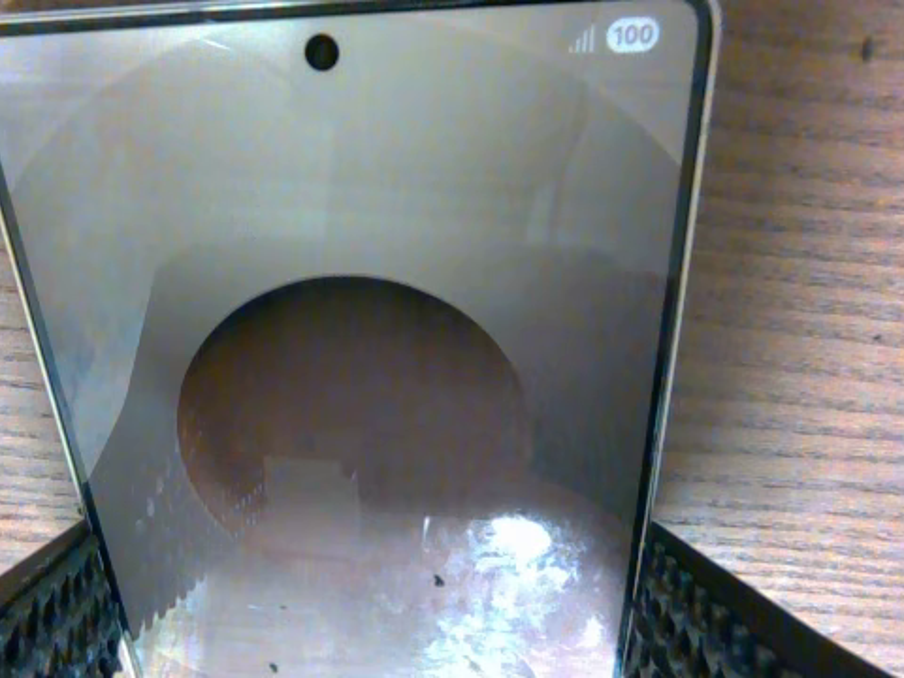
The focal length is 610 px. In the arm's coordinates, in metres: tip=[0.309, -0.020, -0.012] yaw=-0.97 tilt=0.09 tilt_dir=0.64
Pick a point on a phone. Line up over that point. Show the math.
Phone: at (345, 198)
Going straight down, the gripper lands at: (379, 556)
Error right in the image ≈ -0.005 m
Error up in the image ≈ 0.055 m
Image right, in the arm's axes = (cos(yaw), sin(yaw)) = (cos(-0.97), sin(-0.97)) = (0.565, -0.825)
Image up, in the arm's axes = (-sin(yaw), cos(yaw)) = (0.825, 0.565)
Move = error right × image right + error up × image up = -0.005 × (0.565, -0.825) + 0.055 × (0.825, 0.565) = (0.043, 0.035) m
Goal = tip + move = (0.309, -0.020) + (0.043, 0.035) = (0.352, 0.015) m
Length of the move = √(0.043² + 0.035²) = 0.055 m
Lined up to begin with (within 0.02 m)? 0.055 ≥ 0.02, so no
